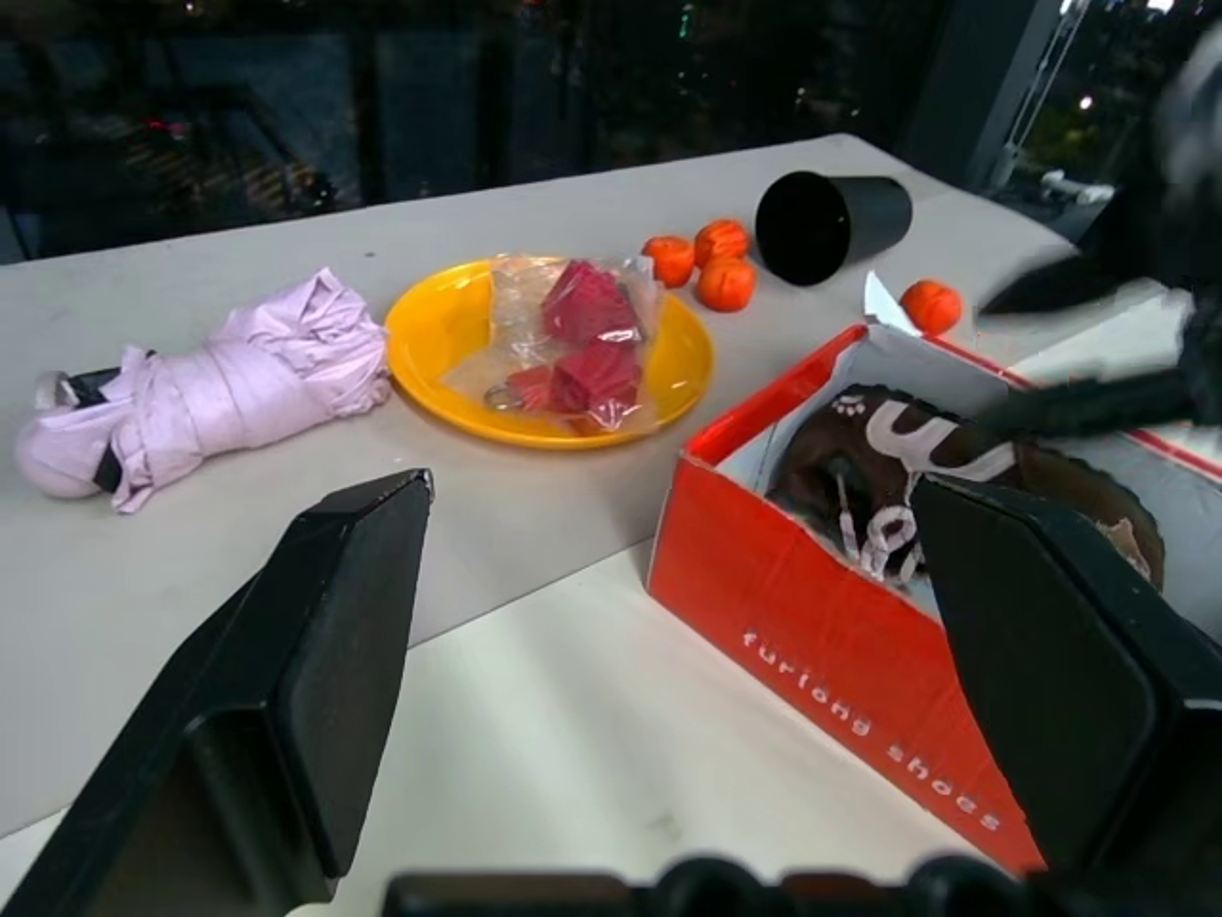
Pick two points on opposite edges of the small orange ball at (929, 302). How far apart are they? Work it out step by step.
Actual size ≈ 4.0 cm
Endpoints: (913, 286), (952, 325)
Size in pixels = sqrt((952 - 913)^2 + (325 - 286)^2) = 55 px
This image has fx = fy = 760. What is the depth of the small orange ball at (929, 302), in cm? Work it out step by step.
Depth = focal length * actual size / size in pixels = 760 * 4.0 / 55 = 55.3 cm
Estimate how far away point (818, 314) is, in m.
0.547
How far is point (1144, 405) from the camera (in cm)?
23.4
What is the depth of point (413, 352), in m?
0.430
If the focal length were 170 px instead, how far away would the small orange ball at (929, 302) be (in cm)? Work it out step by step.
Depth = focal length * actual size / size in pixels = 170 * 4.0 / 55 = 12.4 cm
